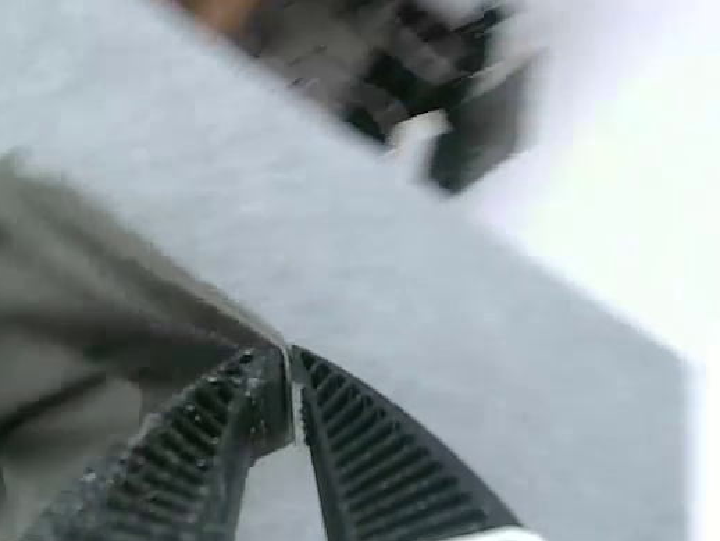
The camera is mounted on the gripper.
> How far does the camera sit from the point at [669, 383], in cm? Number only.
56.2
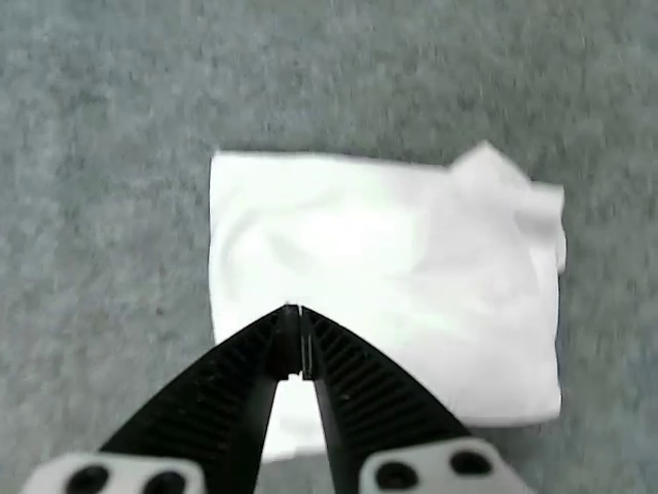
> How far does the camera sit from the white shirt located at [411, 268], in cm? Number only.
23.3
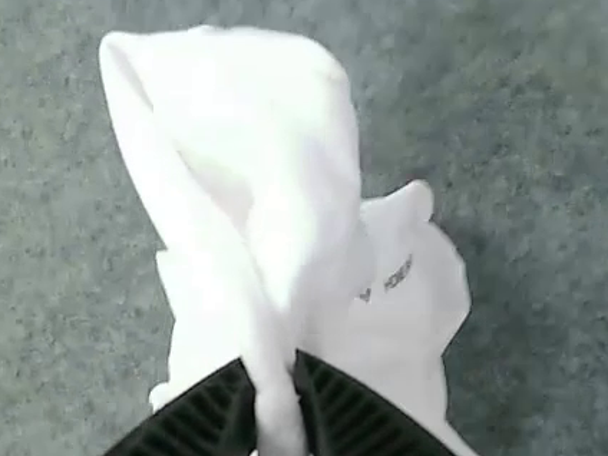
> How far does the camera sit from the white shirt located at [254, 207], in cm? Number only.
14.7
